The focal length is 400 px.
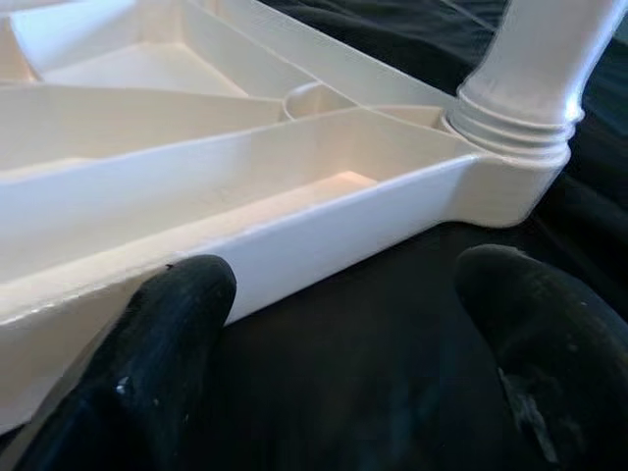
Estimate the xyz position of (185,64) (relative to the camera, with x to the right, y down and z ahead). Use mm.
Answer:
(-90, -116, 276)

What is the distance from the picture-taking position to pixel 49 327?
0.082 metres

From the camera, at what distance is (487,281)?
8.7 cm

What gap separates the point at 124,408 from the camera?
0.055 meters

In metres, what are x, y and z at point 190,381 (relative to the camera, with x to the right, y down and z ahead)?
(-0.023, 0.028, 0.073)

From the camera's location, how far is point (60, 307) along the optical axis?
0.082m

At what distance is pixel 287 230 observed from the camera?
0.367 feet

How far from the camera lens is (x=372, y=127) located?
18.3cm

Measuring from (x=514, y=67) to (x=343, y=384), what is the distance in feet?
0.458

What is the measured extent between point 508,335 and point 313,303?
78mm

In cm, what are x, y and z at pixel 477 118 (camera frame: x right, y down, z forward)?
(7.0, -4.8, 17.1)

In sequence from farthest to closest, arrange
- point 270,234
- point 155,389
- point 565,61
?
point 565,61 → point 270,234 → point 155,389

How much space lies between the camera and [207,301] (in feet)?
0.262

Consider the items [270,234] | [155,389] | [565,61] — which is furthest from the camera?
[565,61]

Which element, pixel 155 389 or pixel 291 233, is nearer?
pixel 155 389

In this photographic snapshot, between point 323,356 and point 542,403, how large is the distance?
7.1 centimetres

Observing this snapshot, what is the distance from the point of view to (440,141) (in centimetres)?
17.2

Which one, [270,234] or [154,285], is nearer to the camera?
[154,285]

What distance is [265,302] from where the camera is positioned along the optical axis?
0.132 meters

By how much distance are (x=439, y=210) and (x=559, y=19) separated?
0.266ft

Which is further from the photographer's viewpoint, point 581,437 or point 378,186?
point 378,186

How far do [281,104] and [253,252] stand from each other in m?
0.116

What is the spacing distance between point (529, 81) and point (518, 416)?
0.135 metres
